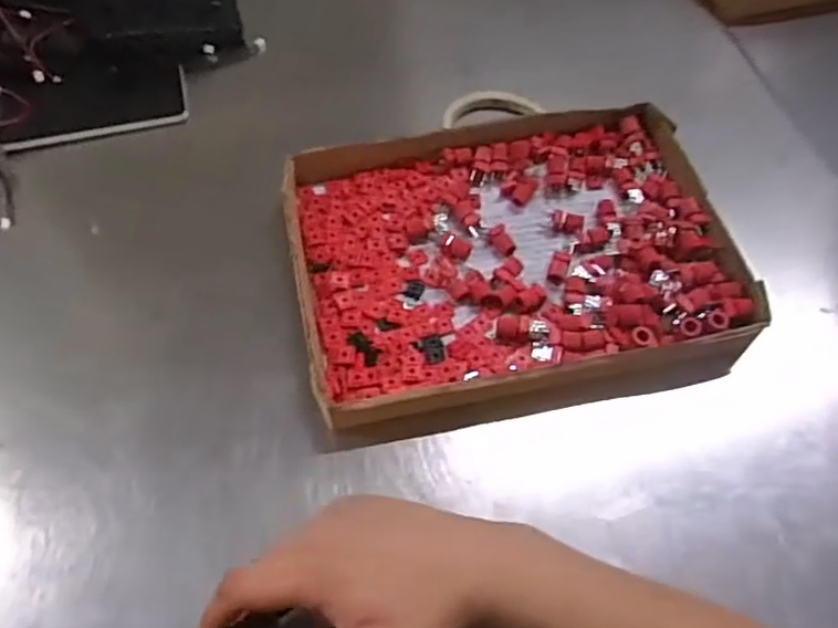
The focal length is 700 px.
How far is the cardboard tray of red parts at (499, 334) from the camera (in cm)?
52.6
